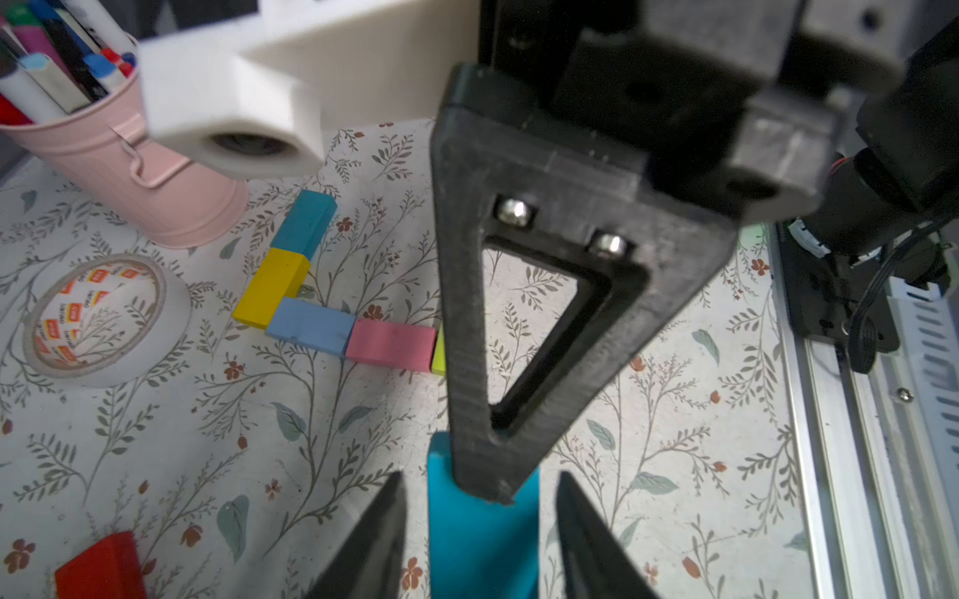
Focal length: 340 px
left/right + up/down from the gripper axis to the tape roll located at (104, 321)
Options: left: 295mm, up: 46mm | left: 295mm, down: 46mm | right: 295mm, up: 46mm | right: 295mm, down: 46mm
left: 295mm, down: 46mm
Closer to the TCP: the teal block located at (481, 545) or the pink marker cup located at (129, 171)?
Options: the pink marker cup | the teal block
the teal block
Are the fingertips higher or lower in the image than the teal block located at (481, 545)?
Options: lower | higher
higher
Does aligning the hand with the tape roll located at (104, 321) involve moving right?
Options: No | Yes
No
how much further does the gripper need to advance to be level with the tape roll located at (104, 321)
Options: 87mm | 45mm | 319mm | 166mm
166mm
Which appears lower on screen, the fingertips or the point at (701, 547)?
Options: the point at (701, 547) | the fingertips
the point at (701, 547)
